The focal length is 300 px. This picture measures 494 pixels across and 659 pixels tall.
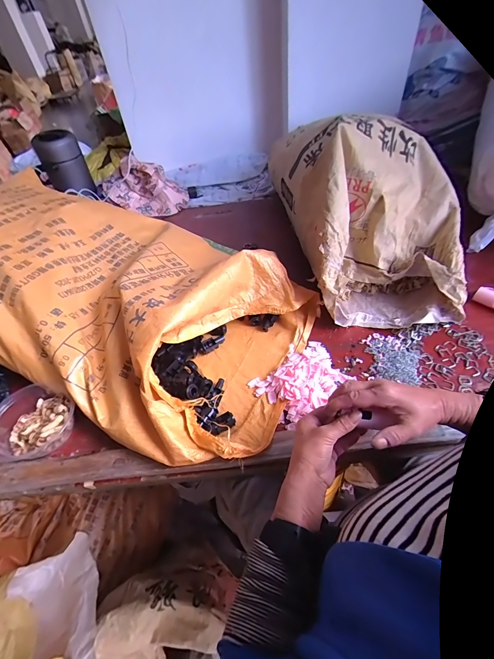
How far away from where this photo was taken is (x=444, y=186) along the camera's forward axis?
693 mm

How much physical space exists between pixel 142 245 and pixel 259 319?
358mm

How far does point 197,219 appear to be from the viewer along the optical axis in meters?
1.011

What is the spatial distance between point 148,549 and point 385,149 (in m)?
1.159

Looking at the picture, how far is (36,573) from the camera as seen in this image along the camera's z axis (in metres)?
0.705

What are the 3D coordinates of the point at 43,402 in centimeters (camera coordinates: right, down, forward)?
(-36.7, 13.1, 53.9)

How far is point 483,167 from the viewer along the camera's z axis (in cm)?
69.9

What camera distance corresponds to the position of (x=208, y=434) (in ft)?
1.450

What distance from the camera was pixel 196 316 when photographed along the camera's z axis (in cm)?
51.5

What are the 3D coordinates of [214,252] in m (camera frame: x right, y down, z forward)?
(-0.082, -0.198, 0.768)

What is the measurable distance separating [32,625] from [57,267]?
2.222 ft

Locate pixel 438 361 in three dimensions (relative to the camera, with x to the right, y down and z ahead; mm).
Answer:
(357, 60, 557)

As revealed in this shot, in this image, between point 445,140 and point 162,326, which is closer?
point 162,326

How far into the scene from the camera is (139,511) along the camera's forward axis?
2.819 ft

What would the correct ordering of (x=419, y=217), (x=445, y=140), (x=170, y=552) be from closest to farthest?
(x=419, y=217)
(x=170, y=552)
(x=445, y=140)

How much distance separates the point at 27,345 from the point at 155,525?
2.078ft

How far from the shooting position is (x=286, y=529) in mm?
312

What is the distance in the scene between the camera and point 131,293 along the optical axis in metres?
0.533

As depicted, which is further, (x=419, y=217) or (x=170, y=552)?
(x=170, y=552)

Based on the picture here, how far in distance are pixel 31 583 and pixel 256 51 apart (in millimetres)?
1779

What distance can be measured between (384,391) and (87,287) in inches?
24.13

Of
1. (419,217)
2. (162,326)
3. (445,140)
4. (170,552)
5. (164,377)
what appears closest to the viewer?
(162,326)

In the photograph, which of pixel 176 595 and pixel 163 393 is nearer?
pixel 163 393
